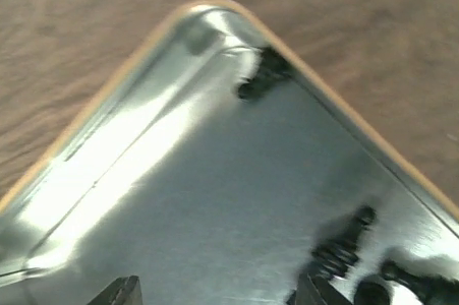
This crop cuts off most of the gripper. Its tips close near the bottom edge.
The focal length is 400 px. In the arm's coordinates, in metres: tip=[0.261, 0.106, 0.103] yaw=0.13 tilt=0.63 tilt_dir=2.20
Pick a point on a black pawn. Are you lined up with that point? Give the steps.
Black pawn: at (445, 298)
Going straight down, the gripper lands at: (283, 256)
Gap right in the picture ≈ 0.061 m
Gap up in the picture ≈ -0.011 m
Picture right, in the arm's axes = (cos(yaw), sin(yaw)) = (cos(0.13), sin(0.13)) = (0.992, 0.130)
Picture up, in the arm's axes = (-sin(yaw), cos(yaw)) = (-0.130, 0.992)
Move = gap right × picture right + gap up × picture up = 0.061 × (0.992, 0.130) + (-0.011) × (-0.130, 0.992) = (0.062, -0.003) m
Goal = tip + move = (0.261, 0.106) + (0.062, -0.003) = (0.323, 0.103) m
Length of the move = √(0.062² + (-0.003)²) = 0.062 m
Lined up (within 0.02 m)? 0.062 ≥ 0.02, so no
